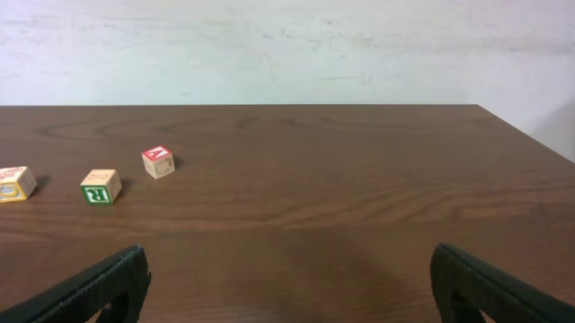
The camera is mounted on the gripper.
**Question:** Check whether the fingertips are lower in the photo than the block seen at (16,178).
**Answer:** yes

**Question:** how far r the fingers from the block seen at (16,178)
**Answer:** roughly 15.6 inches

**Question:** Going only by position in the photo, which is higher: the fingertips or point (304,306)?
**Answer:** the fingertips

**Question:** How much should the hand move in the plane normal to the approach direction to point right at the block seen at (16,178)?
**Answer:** left by 12.4 inches, down by 3.4 inches

